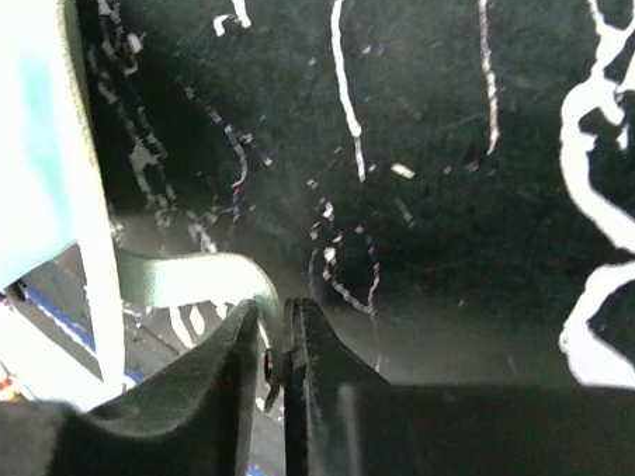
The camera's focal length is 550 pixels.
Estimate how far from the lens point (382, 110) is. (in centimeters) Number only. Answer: 10.1
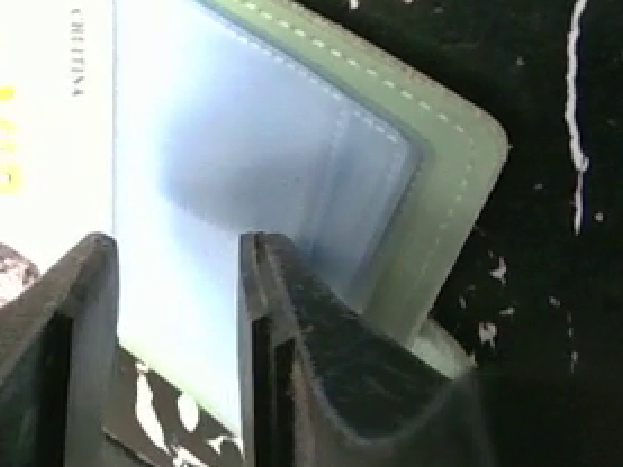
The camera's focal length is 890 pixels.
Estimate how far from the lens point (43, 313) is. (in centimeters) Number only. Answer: 10.1
